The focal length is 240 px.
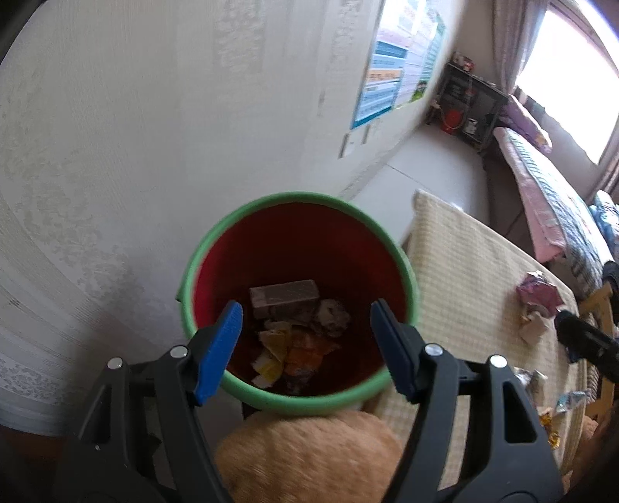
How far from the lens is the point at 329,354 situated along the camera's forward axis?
1.141 ft

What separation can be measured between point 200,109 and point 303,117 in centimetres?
23.6

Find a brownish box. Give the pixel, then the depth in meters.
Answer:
(284,296), 0.385 meters

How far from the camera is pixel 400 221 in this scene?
3.382 feet

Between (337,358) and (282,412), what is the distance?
213mm

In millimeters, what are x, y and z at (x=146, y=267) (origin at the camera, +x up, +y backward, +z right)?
(-34, -290, -238)

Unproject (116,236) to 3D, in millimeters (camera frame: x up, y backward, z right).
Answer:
(8, -220, -234)

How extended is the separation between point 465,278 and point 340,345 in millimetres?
220

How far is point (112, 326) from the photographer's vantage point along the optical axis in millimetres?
264

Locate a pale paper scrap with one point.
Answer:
(535, 329)

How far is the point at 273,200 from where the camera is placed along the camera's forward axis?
290mm

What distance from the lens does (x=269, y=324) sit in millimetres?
380

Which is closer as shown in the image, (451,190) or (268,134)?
(268,134)

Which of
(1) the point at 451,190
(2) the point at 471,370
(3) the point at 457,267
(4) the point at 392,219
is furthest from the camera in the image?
(1) the point at 451,190

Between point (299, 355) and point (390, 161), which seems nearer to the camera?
point (299, 355)

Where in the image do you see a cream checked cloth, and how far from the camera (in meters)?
(464, 271), 0.303 meters

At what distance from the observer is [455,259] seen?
0.312m

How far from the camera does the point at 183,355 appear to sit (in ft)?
0.224

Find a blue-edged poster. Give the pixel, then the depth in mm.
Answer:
[402, 58], 627 mm

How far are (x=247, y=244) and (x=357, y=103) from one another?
1.695ft

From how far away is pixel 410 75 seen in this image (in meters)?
0.814

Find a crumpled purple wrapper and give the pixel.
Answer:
[539,291]

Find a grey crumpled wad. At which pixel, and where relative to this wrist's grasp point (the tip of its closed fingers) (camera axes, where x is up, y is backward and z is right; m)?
(332, 317), offset (-0.084, -0.241, 0.039)
